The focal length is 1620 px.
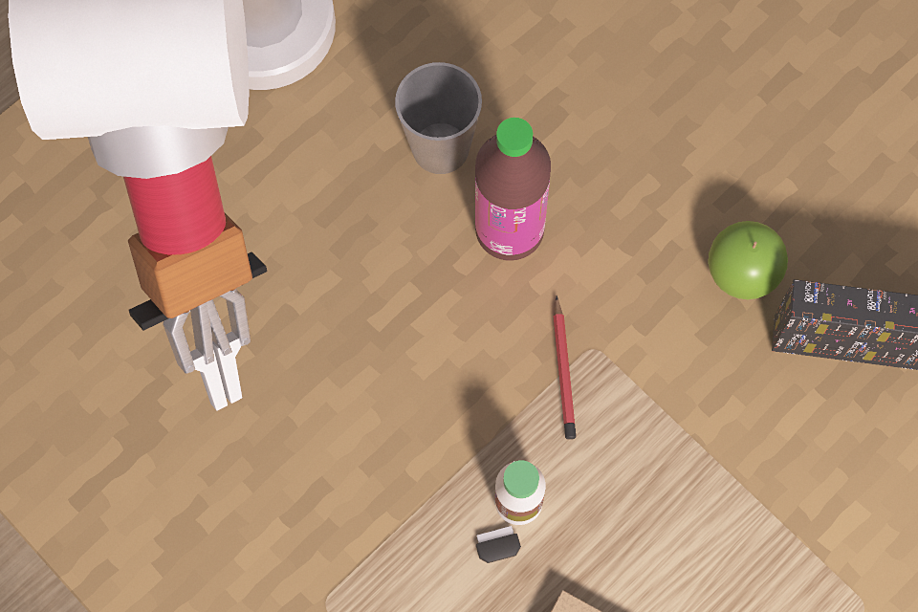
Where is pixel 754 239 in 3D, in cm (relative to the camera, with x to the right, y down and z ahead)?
(26.6, -6.0, 146.2)

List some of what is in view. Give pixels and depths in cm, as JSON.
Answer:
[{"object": "pencil", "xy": [564, 372], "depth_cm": 148.0}, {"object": "cup", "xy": [439, 114], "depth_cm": 155.7}]

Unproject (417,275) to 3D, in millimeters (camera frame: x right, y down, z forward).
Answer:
(-39, -28, 1524)

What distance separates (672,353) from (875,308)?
19.2 centimetres

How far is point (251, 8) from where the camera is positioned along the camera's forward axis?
1.50 metres

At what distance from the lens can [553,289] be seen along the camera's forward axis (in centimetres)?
151.8

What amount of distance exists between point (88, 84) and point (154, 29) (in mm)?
49

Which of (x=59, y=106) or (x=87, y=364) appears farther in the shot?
(x=87, y=364)

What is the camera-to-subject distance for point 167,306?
3.380 ft

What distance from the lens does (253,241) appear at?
1.54 metres

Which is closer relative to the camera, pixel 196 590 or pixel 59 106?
pixel 59 106

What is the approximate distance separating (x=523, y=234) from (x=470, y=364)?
130 millimetres

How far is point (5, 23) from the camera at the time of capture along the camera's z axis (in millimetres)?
2683

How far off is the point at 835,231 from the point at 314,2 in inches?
21.59

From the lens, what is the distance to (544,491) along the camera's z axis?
4.555ft

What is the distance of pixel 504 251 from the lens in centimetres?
150.8

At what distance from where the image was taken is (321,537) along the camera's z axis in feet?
4.73
